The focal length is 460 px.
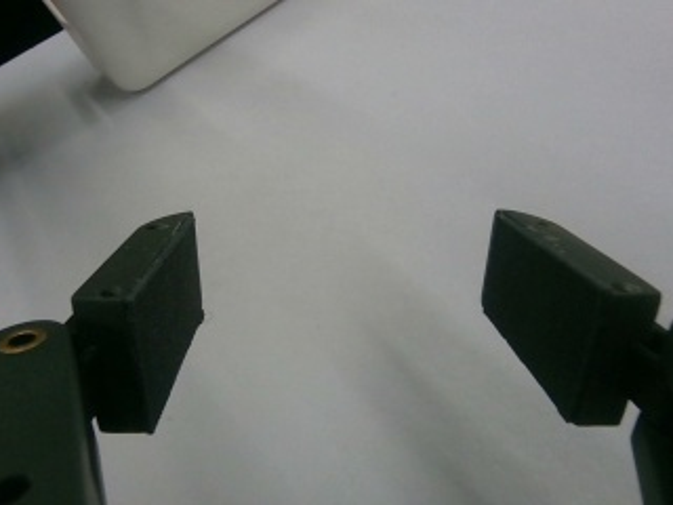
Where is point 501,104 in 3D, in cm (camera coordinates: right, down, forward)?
(8.2, -7.4, 23.3)

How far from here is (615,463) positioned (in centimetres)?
12.9

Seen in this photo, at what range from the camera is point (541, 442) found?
0.14m

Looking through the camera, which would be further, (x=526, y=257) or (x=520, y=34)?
(x=520, y=34)

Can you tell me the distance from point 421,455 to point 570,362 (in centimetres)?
7.8

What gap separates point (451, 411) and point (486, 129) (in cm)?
13.8

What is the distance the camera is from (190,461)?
0.520ft

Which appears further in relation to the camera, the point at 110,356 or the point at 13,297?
the point at 13,297

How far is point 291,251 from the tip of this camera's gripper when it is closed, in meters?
0.10

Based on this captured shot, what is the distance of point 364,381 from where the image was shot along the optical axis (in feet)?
0.53

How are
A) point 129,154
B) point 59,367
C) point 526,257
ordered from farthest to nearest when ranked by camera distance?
1. point 129,154
2. point 526,257
3. point 59,367

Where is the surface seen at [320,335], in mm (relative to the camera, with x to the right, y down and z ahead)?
(-6, 32, 177)

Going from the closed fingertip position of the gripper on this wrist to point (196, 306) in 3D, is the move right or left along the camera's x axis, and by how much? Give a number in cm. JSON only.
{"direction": "left", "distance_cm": 3.5}

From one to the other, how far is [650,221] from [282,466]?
0.516 feet

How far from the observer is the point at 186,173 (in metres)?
0.27

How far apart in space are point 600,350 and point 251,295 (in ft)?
0.48

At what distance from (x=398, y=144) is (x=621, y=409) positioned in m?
0.18

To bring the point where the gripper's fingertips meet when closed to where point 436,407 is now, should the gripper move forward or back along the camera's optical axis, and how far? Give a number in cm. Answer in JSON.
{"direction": "forward", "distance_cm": 3.8}

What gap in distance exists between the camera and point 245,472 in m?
0.15

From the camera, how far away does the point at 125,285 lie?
7.3cm

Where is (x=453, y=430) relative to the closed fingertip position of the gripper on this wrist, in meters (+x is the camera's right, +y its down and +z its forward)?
(0.034, 0.049, 0.032)

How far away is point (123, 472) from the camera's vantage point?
0.16 m

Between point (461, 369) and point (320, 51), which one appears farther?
point (320, 51)

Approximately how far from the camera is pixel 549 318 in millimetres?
85

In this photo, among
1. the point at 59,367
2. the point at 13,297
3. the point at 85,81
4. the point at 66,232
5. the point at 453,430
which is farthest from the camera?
the point at 85,81

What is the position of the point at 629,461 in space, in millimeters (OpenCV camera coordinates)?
(80, 57, 129)
